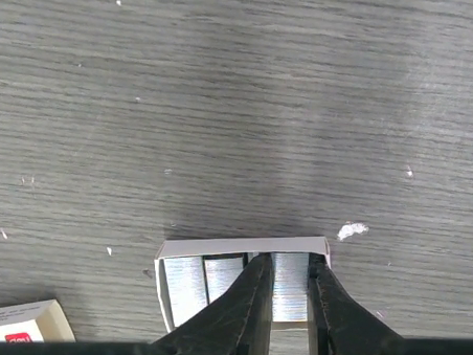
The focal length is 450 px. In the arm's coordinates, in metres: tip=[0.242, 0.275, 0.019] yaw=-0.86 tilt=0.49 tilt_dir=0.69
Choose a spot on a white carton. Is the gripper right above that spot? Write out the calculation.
White carton: pixel (31, 322)
Spot straight below the gripper: (288, 266)
Gap right in the picture ~ -0.085 m
Gap up in the picture ~ -0.016 m
Picture right, in the arm's axes = (cos(yaw), sin(yaw)) = (cos(-0.86), sin(-0.86)) = (0.652, -0.758)
Picture up, in the arm's axes = (-sin(yaw), cos(yaw)) = (0.758, 0.652)
Move = gap right * picture right + gap up * picture up = -0.085 * (0.652, -0.758) + (-0.016) * (0.758, 0.652) = (-0.068, 0.054) m
New position = tip + move = (0.242, 0.275) + (-0.068, 0.054) = (0.174, 0.329) m
Distance to move = sqrt((-0.068)**2 + 0.054**2) = 0.087 m
Lined up (within 0.02 m)? 0.087 >= 0.02, so no
